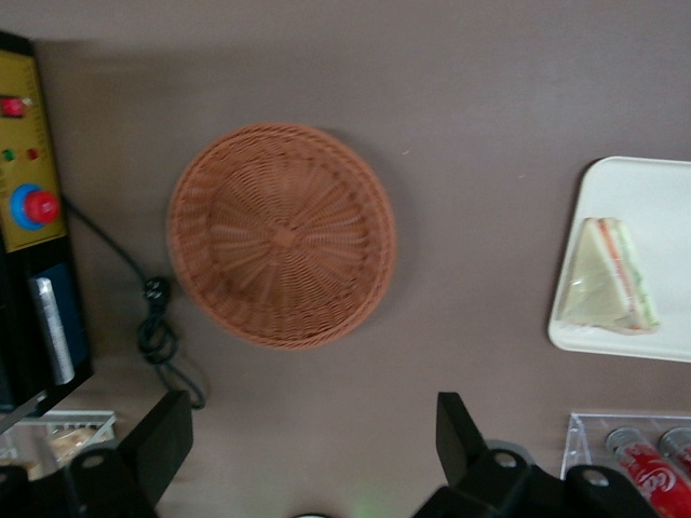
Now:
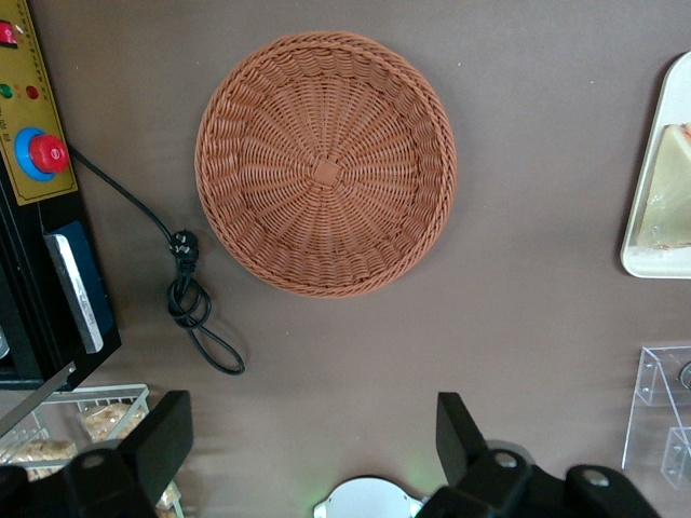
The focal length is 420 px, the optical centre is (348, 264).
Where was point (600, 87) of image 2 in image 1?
[529, 182]
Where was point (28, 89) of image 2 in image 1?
[29, 151]
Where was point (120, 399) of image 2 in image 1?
[87, 425]
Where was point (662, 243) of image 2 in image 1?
[583, 321]
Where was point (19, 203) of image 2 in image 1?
[9, 250]
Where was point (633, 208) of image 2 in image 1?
[558, 288]
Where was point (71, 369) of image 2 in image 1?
[42, 397]
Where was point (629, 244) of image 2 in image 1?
[556, 319]
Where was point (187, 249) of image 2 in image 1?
[158, 294]
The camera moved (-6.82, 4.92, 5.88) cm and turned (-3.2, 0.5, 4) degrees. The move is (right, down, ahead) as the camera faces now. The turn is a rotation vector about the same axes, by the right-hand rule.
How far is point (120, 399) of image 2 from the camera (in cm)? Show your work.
Same point in image 1: (87, 425)
Lens distortion: small
Without the rotation = (87, 425) rotated by (3.2, -0.5, -4) degrees = (98, 417)
Parallax in x = 98 - 120 = -22 px
Pixels from centre = 98 - 348 = -250 px
Depth = (focal length * move right - pixels from centre * move ahead) / parallax = (420 * (-6.82) - (-250) * 5.88) / (-22) = (-2864.4 - (-1470)) / (-22) = -1394.4 / (-22) = 63.4 cm
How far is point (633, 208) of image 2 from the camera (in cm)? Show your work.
Same point in image 1: (558, 288)
Lens distortion: small
Without the rotation = (558, 288) rotated by (3.2, -0.5, -4) degrees = (554, 250)
Parallax in x = 554 - 633 = -79 px
Pixels from centre = 554 - 348 = 206 px
Depth = (focal length * move right - pixels from centre * move ahead) / parallax = (420 * (-6.82) - 206 * 5.88) / (-79) = (-2864.4 - 1211.28) / (-79) = -4075.68 / (-79) = 51.6 cm
